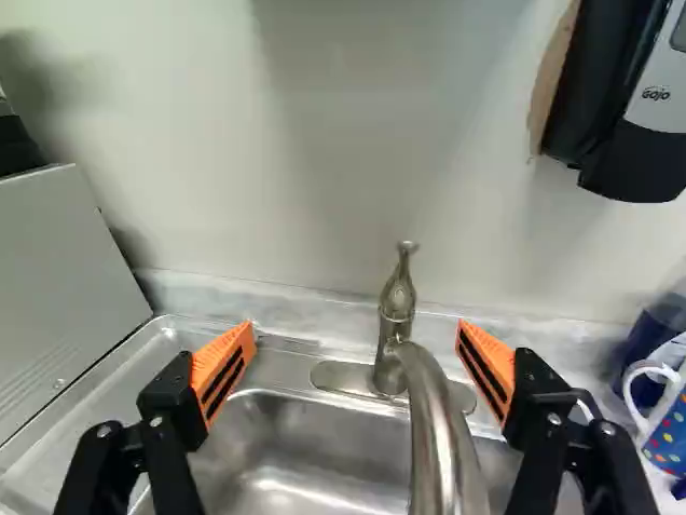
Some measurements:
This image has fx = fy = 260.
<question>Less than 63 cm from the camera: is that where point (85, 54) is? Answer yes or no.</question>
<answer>yes</answer>
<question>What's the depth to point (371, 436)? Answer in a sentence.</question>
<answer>In camera coordinates, point (371, 436) has a depth of 37.9 cm.</answer>
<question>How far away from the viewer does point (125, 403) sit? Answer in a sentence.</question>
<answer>The distance between the lens and point (125, 403) is 39.3 cm.</answer>
